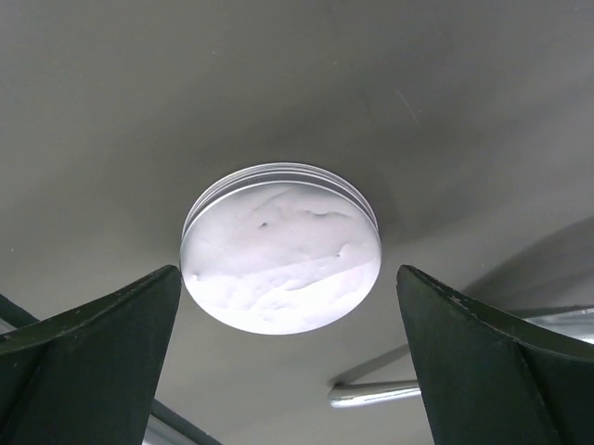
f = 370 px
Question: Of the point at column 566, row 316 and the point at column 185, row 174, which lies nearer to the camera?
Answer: the point at column 185, row 174

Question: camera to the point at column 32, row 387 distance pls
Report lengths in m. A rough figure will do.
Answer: around 0.07 metres

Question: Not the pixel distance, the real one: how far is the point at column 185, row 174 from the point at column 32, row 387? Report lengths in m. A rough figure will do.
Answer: around 0.09 metres

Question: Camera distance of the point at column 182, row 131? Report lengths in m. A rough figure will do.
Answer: around 0.13 metres

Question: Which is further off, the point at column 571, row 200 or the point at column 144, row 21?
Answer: the point at column 571, row 200

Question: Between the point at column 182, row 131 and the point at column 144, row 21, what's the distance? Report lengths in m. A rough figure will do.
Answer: around 0.03 metres

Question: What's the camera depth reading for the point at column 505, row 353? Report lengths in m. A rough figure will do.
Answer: around 0.07 metres

